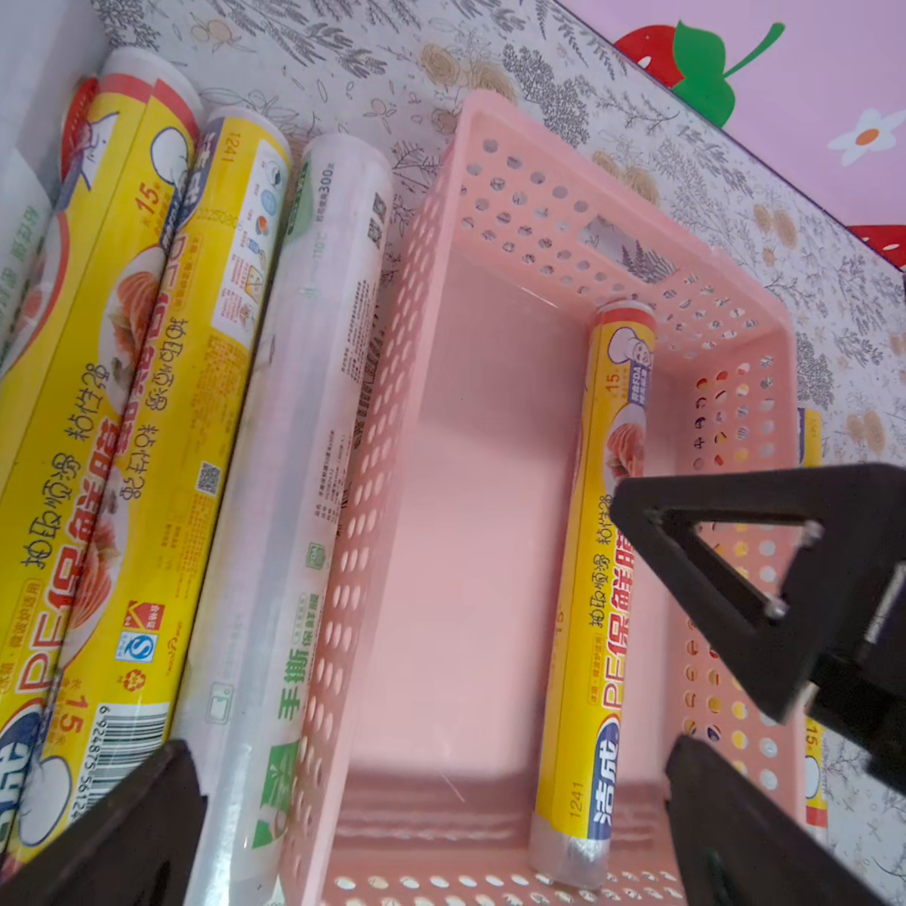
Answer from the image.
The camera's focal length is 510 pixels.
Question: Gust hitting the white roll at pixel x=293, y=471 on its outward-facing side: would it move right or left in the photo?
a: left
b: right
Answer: b

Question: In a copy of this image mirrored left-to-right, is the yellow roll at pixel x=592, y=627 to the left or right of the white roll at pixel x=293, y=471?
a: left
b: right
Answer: a

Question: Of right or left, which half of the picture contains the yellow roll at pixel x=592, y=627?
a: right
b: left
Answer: a

